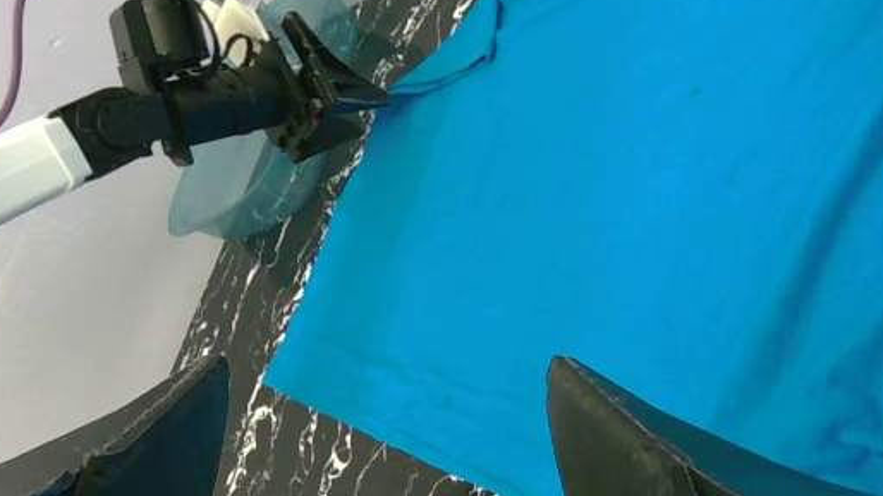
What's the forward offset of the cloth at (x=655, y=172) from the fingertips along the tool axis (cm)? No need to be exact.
25 cm.
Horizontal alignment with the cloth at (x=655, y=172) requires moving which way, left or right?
Right.
